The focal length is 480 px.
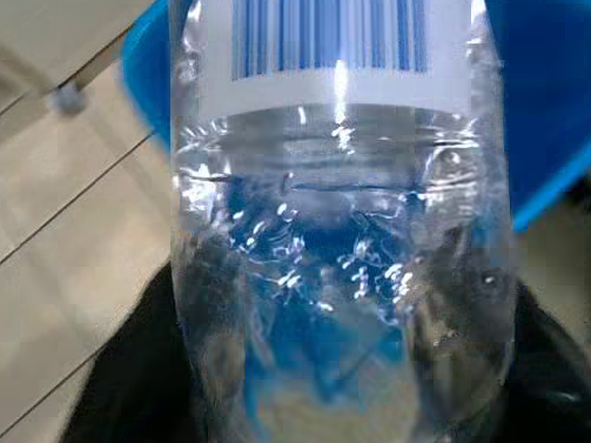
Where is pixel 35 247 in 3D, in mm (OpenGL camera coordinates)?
(-371, -37, -676)

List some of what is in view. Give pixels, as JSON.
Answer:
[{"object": "bottle", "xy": [343, 222]}]

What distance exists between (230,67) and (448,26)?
30 millimetres

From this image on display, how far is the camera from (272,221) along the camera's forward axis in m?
0.07

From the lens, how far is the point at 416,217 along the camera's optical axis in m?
0.06

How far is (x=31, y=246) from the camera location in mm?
677

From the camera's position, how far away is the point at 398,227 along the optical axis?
64 millimetres

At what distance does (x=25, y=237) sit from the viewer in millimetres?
680

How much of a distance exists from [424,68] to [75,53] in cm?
68.5

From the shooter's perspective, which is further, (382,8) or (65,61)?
(65,61)

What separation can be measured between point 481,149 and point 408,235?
0.052ft

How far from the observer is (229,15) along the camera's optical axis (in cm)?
6.4

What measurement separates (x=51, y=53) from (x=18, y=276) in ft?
1.03

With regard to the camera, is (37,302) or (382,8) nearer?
(382,8)

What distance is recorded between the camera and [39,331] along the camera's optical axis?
0.66m

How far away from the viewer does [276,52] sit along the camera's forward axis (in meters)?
0.06

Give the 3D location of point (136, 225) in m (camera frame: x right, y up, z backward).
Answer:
(-0.222, -0.005, -0.666)
